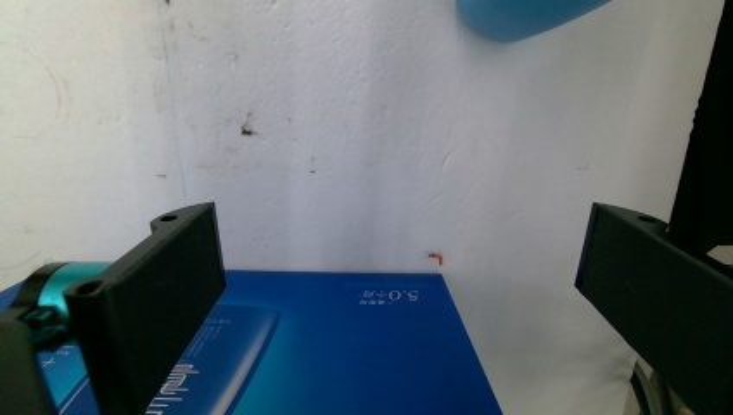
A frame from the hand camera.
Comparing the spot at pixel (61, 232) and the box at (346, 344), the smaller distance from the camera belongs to the box at (346, 344).
